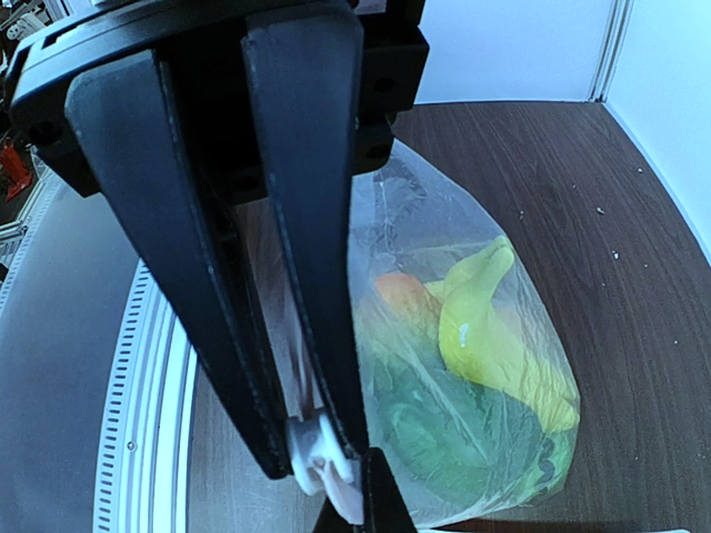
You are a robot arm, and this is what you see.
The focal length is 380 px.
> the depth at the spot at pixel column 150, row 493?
approx. 30.6 cm
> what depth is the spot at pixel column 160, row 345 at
approx. 40.6 cm
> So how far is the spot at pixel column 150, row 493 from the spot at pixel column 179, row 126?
approx. 41.6 cm
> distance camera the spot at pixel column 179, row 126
approx. 5.1 cm
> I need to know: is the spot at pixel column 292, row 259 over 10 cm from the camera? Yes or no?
no
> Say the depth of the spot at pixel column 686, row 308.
approx. 35.8 cm
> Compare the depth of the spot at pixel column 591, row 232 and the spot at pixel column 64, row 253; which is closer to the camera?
the spot at pixel column 591, row 232
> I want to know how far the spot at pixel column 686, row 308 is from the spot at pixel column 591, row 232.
approx. 16.9 cm
